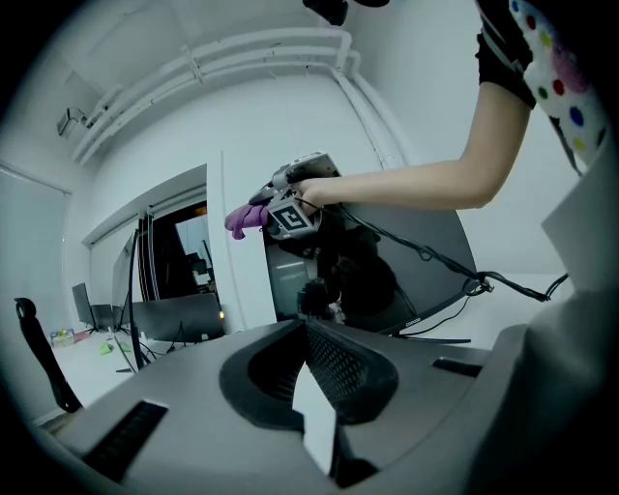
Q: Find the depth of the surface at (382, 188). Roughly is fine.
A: 19 cm
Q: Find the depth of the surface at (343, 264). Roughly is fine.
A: 34 cm
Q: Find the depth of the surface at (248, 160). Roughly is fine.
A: 79 cm
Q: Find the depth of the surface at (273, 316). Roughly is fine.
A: 70 cm
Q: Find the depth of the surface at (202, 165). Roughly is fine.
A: 77 cm
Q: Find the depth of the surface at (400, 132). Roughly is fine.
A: 78 cm
